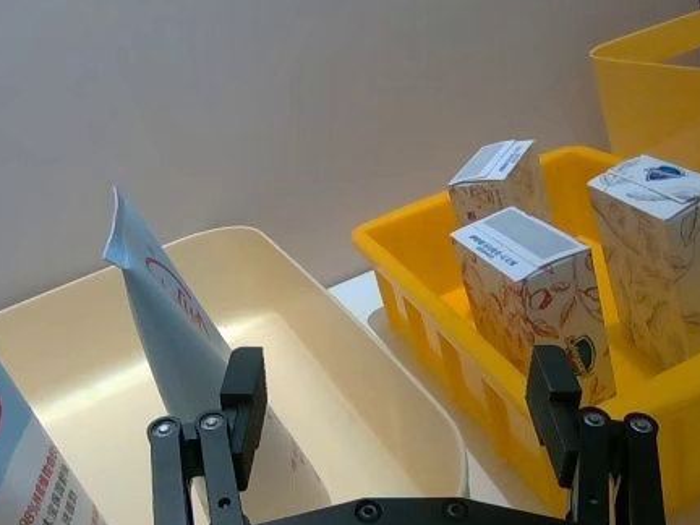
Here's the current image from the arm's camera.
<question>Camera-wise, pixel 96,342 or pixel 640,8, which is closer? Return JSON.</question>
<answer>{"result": "pixel 96,342"}</answer>
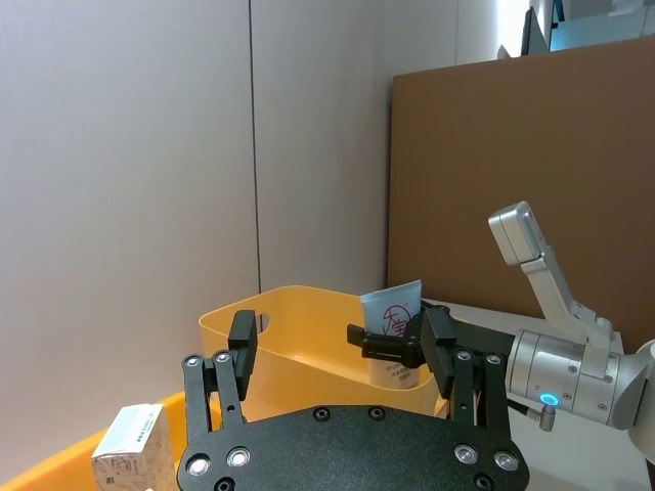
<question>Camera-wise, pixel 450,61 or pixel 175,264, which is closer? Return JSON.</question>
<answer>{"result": "pixel 175,264"}</answer>
